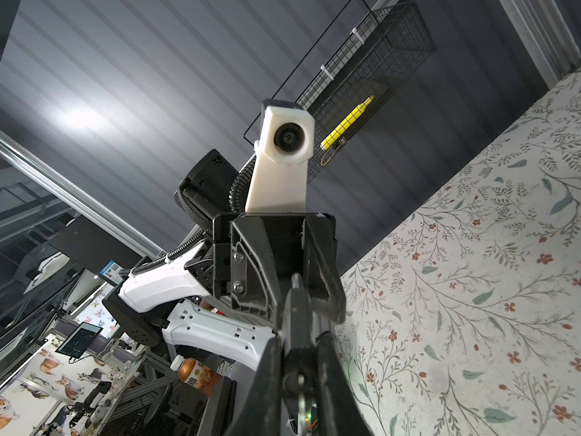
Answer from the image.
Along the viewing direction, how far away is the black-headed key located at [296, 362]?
3.0 in
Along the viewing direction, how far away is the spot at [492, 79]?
21.3 in
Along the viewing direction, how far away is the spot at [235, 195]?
9.5 in
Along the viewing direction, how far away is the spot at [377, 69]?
21.0 in
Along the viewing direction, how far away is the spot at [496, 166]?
19.0 in
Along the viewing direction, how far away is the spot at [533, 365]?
10.7 in
